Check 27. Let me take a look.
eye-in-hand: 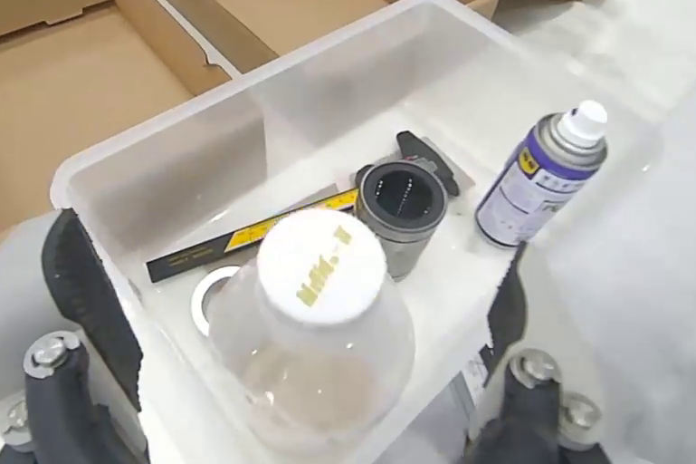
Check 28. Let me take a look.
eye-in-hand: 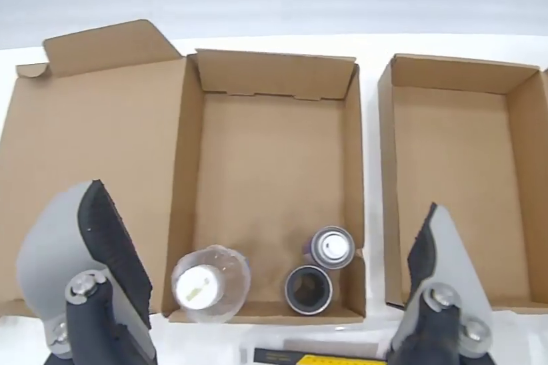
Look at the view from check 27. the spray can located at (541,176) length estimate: 11.3 cm.
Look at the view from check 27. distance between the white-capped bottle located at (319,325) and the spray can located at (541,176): 21.4 cm.
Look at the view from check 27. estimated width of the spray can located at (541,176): 4.5 cm.
